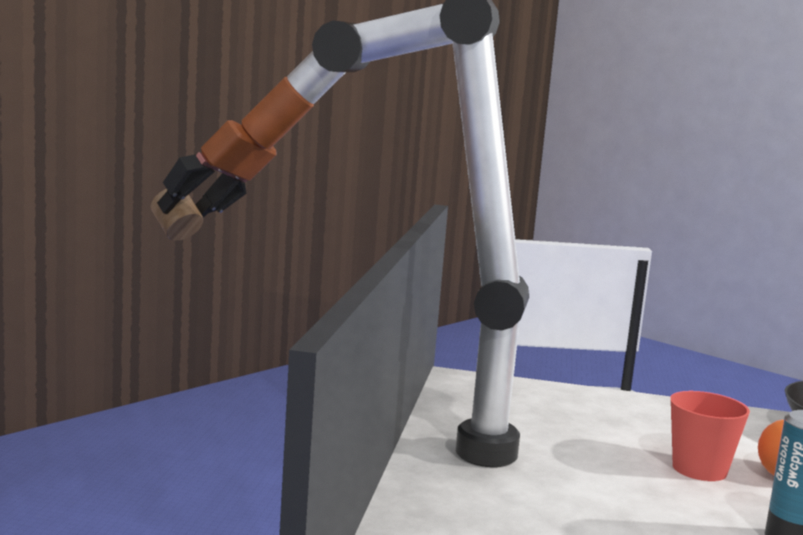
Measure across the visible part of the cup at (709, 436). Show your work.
True size ~ 7.7 cm
Edge pixels: (671, 424), (737, 446)
Size in pixels = sqrt((737 - 671)**2 + (446 - 424)**2) = 70 px
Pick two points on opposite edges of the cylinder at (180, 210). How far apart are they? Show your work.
True size ~ 4.6 cm
Edge pixels: (159, 223), (193, 203)
Size in pixels = sqrt((193 - 159)**2 + (223 - 203)**2) = 39 px
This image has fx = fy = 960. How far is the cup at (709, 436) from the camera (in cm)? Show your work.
Distance from the camera = focal length * true size / size in pixels = 960 * 7.7 / 70 = 105.6 cm
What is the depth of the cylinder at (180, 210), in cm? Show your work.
Distance from the camera = focal length * true size / size in pixels = 960 * 4.6 / 39 = 113.2 cm
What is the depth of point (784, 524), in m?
0.951
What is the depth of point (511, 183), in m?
4.965
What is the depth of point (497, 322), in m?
1.065
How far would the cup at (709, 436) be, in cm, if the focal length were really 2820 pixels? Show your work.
Distance from the camera = focal length * true size / size in pixels = 2820 * 7.7 / 70 = 310.2 cm
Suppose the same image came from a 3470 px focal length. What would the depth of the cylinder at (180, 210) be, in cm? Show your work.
Distance from the camera = focal length * true size / size in pixels = 3470 * 4.6 / 39 = 409.3 cm
